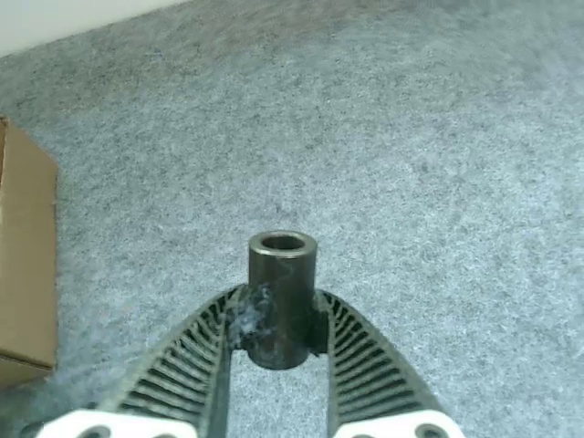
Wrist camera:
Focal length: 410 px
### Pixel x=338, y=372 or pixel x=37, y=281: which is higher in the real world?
It's pixel x=338, y=372.

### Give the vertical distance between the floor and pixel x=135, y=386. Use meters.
It's 0.138 m up.

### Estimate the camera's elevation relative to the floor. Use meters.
The camera is at 0.222 m.

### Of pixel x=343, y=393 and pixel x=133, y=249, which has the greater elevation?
Pixel x=343, y=393 is higher.

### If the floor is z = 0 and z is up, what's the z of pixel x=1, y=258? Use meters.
Its height is 0.048 m.

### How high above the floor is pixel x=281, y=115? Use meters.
Its height is 0.000 m.

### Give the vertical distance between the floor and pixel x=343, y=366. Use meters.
Its height is 0.124 m.

